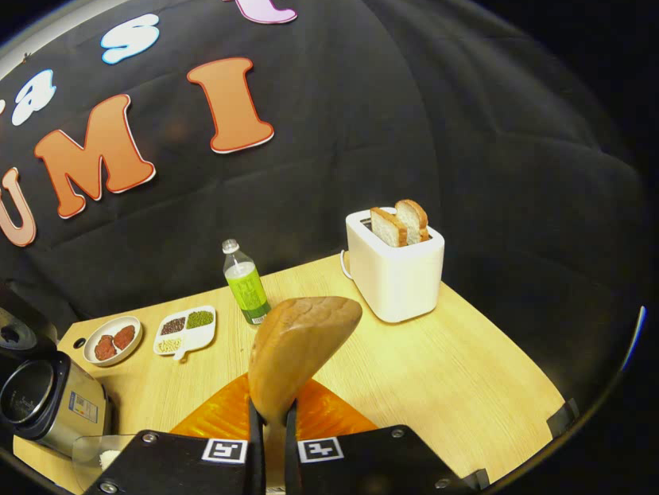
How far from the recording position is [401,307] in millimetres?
411

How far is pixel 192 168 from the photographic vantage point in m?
0.542

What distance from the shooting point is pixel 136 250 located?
22.47 inches

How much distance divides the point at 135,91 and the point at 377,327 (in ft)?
2.756

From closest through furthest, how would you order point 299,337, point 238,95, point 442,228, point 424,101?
point 299,337 → point 238,95 → point 424,101 → point 442,228

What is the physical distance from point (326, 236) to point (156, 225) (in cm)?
48.3

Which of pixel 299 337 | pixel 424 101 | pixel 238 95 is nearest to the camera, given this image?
pixel 299 337

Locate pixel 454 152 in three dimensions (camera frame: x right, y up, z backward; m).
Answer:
(0.390, 0.314, -0.647)

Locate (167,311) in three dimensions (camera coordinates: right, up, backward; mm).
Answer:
(-449, -208, -590)

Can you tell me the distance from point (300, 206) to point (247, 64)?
1.546ft

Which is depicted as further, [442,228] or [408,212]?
[442,228]

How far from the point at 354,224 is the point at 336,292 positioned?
18.4cm

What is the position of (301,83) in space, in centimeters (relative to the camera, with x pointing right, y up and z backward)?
(-4.0, 48.8, -53.6)

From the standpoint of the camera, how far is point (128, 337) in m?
0.457

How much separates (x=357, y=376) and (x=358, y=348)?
0.064 meters

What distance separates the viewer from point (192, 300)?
0.627m

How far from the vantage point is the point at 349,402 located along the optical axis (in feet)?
1.001

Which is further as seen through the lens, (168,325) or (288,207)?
(288,207)

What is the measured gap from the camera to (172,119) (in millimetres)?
465

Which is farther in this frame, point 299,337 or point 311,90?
point 311,90

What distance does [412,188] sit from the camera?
758 millimetres

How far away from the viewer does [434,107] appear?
0.619 meters

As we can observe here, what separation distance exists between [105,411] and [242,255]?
44.0 cm
